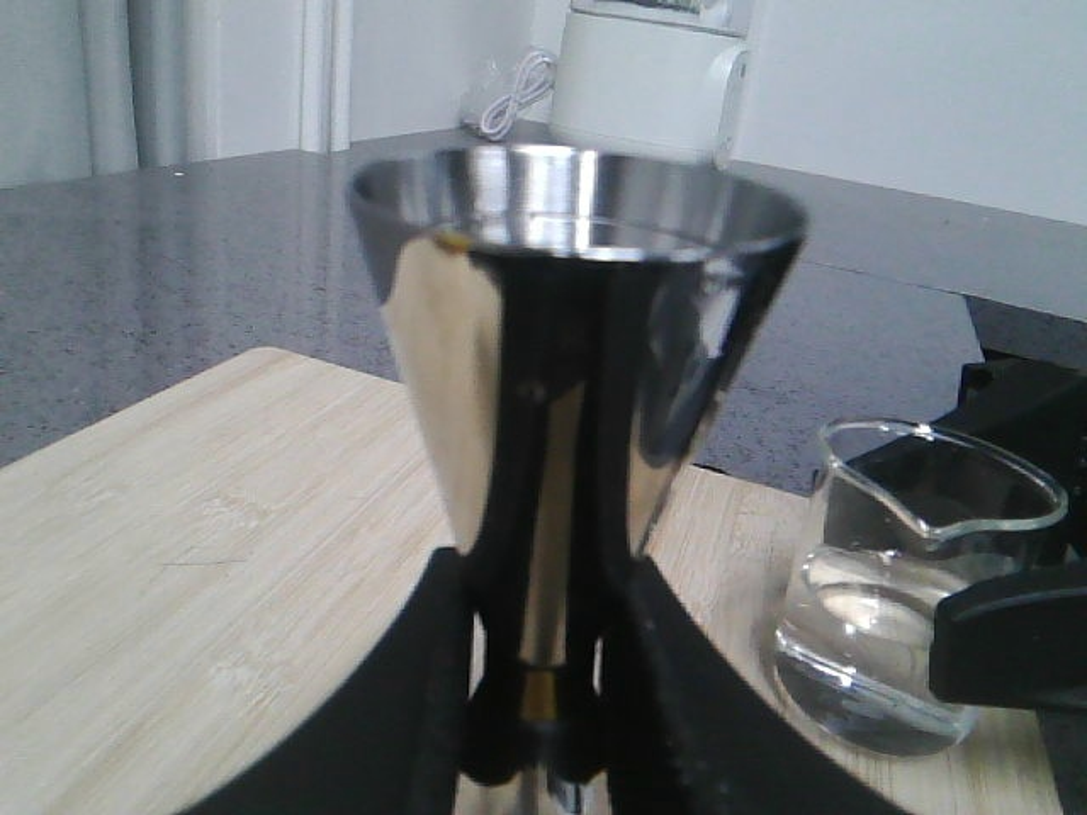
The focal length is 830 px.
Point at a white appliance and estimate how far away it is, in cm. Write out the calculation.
Location: (651, 72)
Edges: (558, 62), (740, 83)
Apparent size = √((740 - 558)² + (83 - 62)²) = 183 px
Physical size ≈ 20.5 cm
Depth = focal length · physical size / apparent size = 830 · 20.5 / 183 = 93.0 cm
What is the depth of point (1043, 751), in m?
0.20
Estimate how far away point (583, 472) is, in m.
0.09
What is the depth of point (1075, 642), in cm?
16.1
